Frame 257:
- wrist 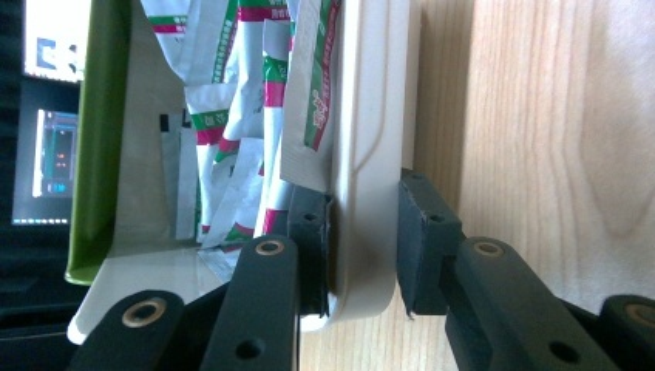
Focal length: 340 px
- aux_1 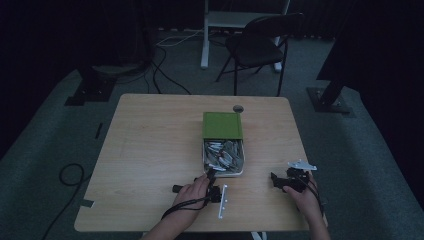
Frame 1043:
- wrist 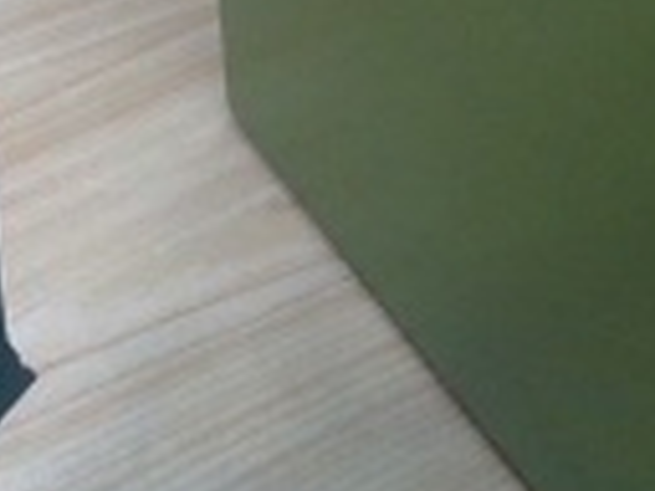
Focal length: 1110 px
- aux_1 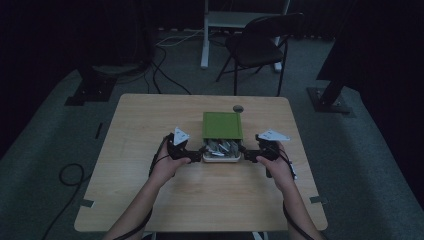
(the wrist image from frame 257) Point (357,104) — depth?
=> 88 mm
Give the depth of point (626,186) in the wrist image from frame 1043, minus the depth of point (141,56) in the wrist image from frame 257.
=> -58 mm
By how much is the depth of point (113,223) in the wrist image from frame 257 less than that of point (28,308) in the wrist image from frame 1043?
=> 37 mm
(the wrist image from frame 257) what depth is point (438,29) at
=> 141 mm
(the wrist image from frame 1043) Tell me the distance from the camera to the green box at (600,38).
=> 113 mm
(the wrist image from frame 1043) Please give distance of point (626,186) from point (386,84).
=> 50 mm
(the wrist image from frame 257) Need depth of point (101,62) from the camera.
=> 148 mm
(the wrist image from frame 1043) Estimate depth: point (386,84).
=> 160 mm
